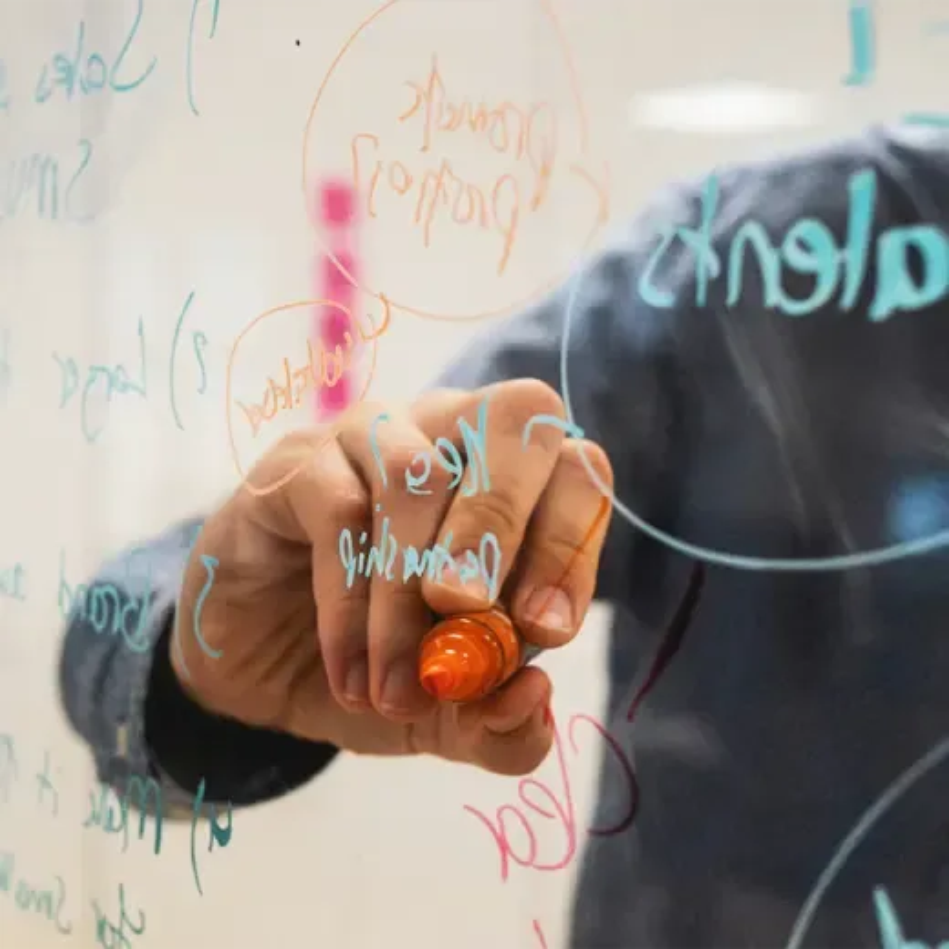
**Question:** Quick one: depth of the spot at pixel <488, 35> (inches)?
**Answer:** 14.3 inches.

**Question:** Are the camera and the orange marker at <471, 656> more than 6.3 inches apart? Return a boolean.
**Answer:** True

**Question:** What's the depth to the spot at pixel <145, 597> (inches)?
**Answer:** 17.4 inches.

